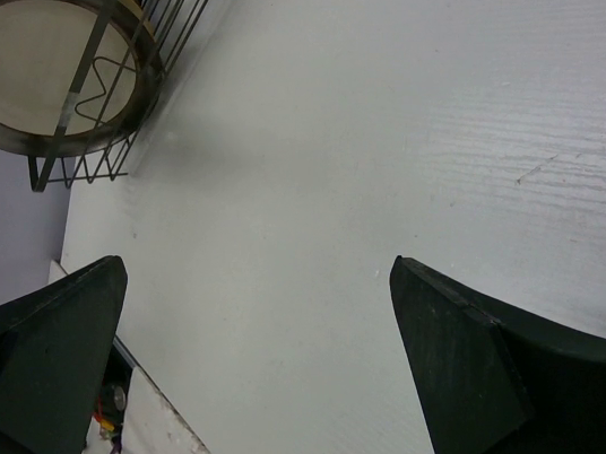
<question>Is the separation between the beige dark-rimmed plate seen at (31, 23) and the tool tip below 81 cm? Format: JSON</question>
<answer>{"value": true}</answer>
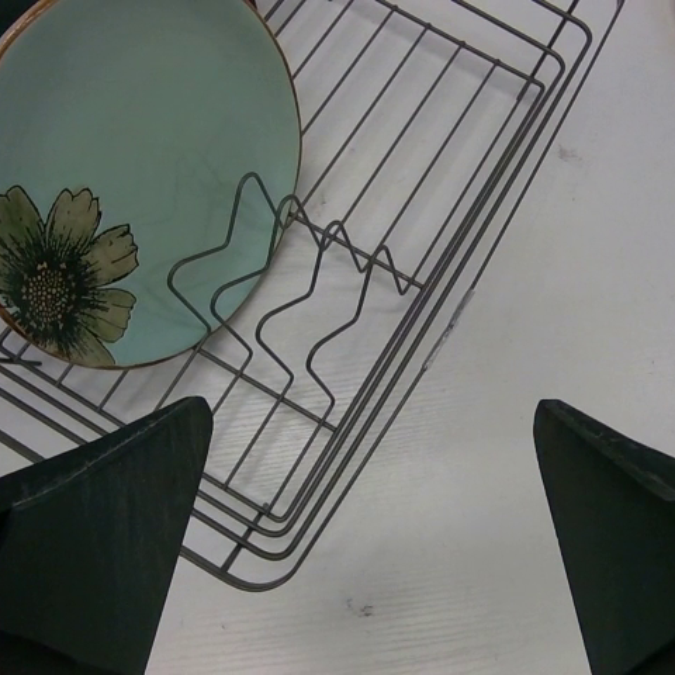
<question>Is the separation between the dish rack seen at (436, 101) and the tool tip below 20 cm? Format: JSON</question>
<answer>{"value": false}</answer>
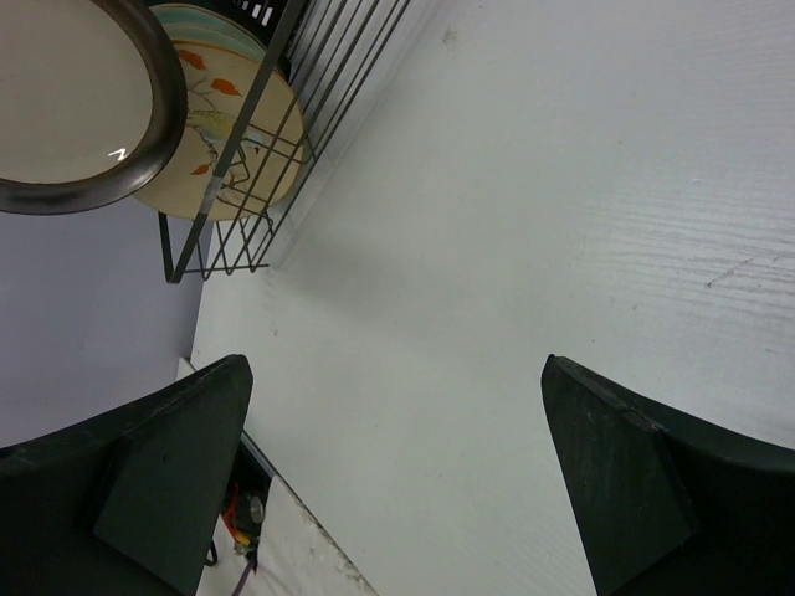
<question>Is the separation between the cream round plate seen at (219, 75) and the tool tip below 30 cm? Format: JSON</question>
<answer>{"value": false}</answer>
